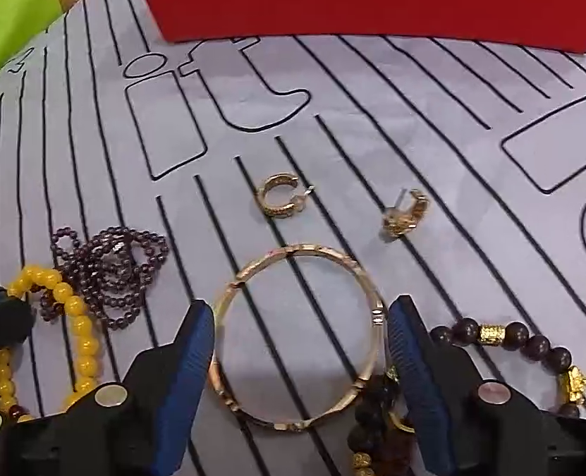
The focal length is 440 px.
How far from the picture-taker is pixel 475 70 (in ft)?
0.574

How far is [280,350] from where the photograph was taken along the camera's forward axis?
0.134 metres

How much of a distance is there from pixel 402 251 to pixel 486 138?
0.195 ft

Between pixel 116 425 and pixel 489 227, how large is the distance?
126mm

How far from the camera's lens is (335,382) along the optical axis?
0.412ft

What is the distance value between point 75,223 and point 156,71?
0.099 metres

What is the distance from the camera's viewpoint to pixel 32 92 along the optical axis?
9.62 inches

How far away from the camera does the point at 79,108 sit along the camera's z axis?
0.219 m

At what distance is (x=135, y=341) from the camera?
14.4cm

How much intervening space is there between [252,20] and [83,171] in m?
0.115

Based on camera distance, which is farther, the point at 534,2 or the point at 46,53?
the point at 46,53

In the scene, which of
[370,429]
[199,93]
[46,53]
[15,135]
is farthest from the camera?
[46,53]

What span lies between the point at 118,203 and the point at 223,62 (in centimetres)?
9.3

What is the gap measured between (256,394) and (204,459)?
1.05 inches

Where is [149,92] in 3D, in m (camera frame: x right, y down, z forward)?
(-0.075, -0.075, 0.211)

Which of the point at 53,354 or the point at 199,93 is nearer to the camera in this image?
the point at 53,354

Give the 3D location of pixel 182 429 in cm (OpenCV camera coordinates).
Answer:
(-2.3, 4.0, 8.3)

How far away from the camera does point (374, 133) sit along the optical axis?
168 millimetres

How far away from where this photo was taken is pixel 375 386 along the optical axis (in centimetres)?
12.2

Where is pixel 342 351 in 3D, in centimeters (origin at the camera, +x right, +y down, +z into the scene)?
(1.5, 3.5, 13.0)

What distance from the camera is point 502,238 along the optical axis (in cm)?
13.6

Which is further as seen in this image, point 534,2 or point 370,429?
point 534,2

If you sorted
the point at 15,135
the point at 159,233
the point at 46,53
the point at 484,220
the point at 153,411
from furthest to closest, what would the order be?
the point at 46,53 → the point at 15,135 → the point at 159,233 → the point at 484,220 → the point at 153,411
